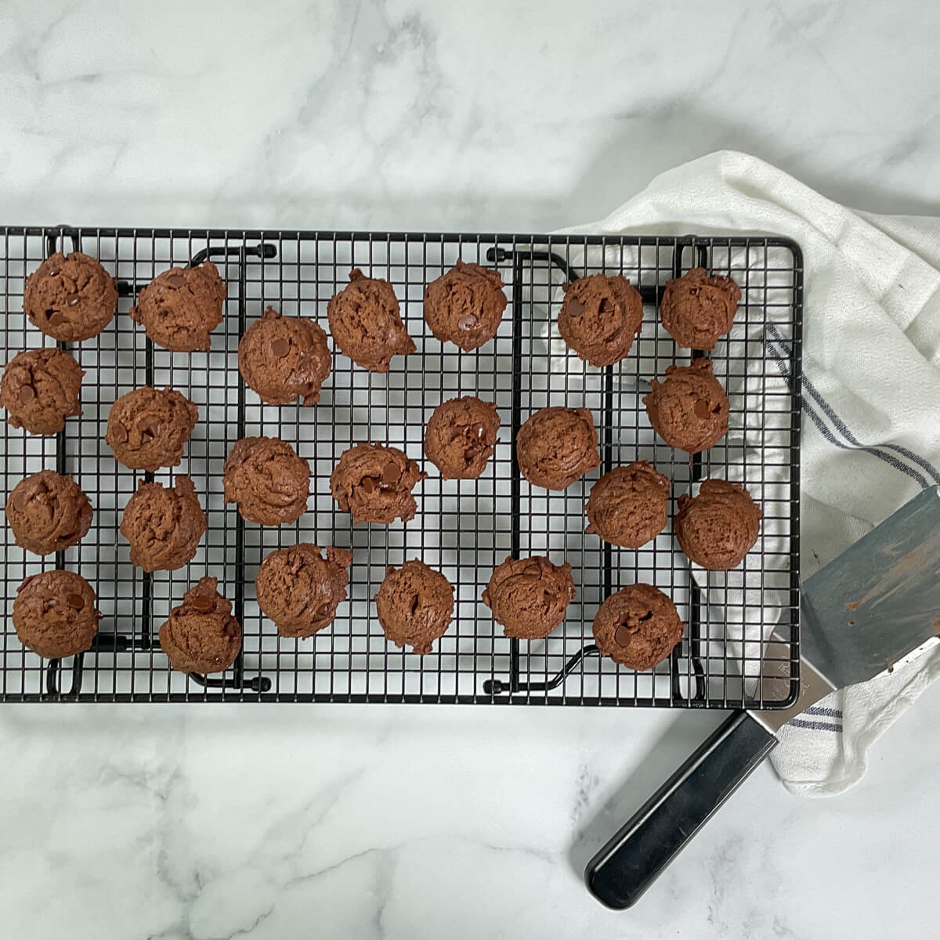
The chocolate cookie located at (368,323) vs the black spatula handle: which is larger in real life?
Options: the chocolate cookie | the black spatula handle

the black spatula handle

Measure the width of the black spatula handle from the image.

3.0 cm

